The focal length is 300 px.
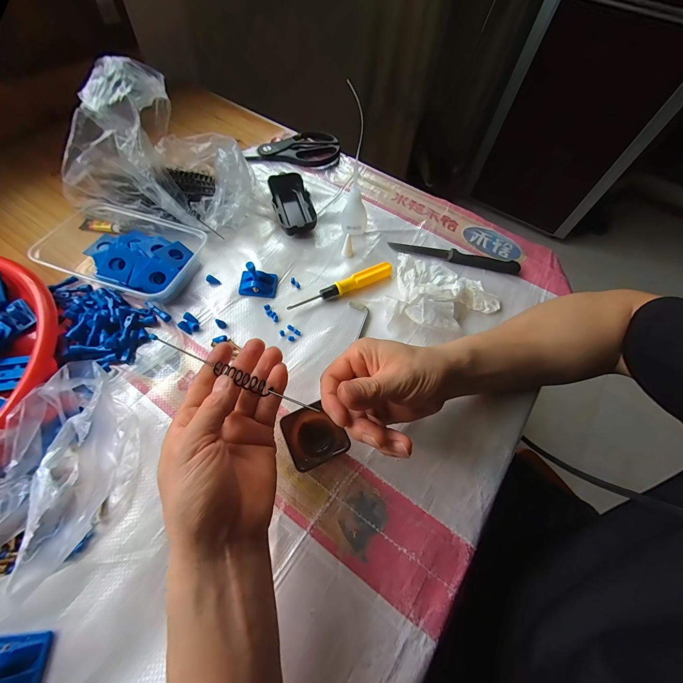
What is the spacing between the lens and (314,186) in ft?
1.597

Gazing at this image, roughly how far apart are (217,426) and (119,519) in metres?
0.162

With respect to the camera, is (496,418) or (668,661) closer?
(668,661)

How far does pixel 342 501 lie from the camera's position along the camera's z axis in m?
0.275

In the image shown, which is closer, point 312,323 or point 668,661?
point 668,661

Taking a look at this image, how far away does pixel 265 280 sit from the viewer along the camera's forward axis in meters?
0.379

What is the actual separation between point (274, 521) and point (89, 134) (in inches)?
20.09

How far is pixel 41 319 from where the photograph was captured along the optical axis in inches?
12.71

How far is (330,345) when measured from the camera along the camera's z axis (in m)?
0.351

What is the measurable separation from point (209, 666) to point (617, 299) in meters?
0.441

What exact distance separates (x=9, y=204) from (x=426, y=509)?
69.1 cm

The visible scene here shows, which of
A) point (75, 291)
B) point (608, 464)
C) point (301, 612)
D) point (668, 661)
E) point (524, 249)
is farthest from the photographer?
point (608, 464)

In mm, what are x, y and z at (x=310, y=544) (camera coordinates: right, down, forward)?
(-27, 176, 261)

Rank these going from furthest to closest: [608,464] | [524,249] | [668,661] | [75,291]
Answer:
[608,464] > [524,249] > [75,291] > [668,661]

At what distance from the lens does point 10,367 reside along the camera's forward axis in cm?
31.1

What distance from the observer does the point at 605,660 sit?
0.608 feet

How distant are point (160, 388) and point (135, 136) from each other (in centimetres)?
28.8

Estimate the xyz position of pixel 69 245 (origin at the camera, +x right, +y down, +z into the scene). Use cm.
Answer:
(-36.7, -13.0, 40.7)

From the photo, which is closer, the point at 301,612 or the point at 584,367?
the point at 301,612

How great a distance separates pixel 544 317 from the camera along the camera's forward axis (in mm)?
306

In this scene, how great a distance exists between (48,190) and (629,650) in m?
0.796

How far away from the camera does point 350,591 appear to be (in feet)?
0.808

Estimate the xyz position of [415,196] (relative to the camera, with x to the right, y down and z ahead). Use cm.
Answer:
(11.9, -23.1, 48.1)
